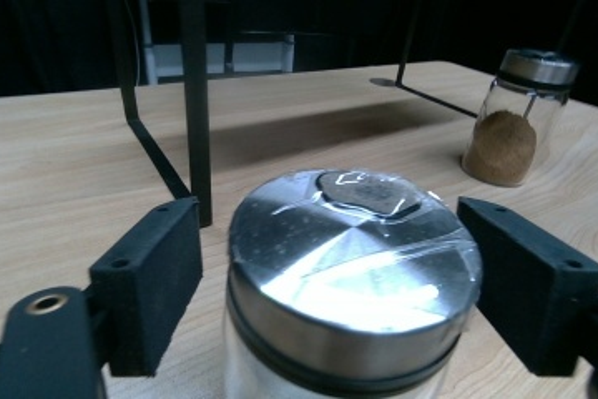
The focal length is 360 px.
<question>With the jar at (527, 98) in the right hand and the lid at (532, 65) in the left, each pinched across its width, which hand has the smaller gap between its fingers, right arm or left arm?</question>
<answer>Left arm</answer>
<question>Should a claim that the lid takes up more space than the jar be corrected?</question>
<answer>Yes</answer>
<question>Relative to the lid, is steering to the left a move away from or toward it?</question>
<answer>Away from</answer>
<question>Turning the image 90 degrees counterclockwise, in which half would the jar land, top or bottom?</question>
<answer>Top</answer>
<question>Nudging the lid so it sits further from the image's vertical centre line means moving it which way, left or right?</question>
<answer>Right</answer>
